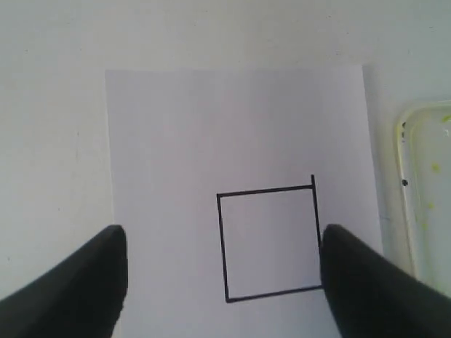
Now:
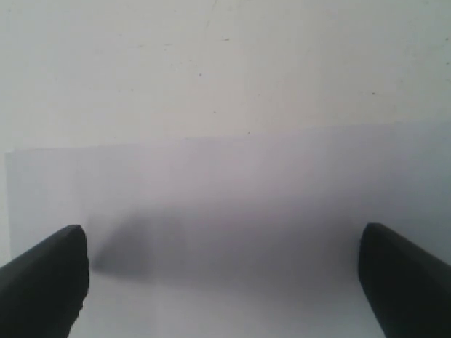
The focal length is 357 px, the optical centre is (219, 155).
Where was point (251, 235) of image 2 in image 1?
[215, 111]
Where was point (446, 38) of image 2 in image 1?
[294, 36]
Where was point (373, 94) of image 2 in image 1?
[265, 56]
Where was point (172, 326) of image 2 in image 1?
[180, 148]
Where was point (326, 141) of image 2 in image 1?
[246, 73]
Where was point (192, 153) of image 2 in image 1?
[188, 75]
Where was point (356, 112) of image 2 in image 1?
[259, 62]
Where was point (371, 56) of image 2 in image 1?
[264, 40]
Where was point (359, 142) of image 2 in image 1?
[260, 74]
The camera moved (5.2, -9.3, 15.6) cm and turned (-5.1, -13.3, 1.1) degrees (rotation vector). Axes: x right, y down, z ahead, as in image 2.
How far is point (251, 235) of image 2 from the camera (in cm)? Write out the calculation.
Match in image 1: (215, 111)
Lens distortion: small
Without the rotation = (215, 111) rotated by (5.1, 13.3, -1.1) degrees = (299, 76)
Disparity in y = 76 - 235 = -159 px
Pixels from centre = 76 - 155 = -79 px
Depth = (focal length × move down - pixels from centre × move ahead) / disparity = (357 × (-9.3) - (-79) × 15.6) / (-159) = (-3320.1 - (-1232.4)) / (-159) = -2087.7 / (-159) = 13.1 cm
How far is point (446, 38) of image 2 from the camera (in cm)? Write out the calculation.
Match in image 1: (294, 36)
Lens distortion: small
Without the rotation = (294, 36) rotated by (5.1, 13.3, -1.1) degrees = (388, -15)
Disparity in x = 388 - 446 = -58 px
Pixels from centre = 388 - 219 = 169 px
Depth = (focal length × move right - pixels from centre × move ahead) / disparity = (357 × 5.2 - 169 × 15.6) / (-58) = (1856.4 - 2636.4) / (-58) = -780 / (-58) = 13.4 cm
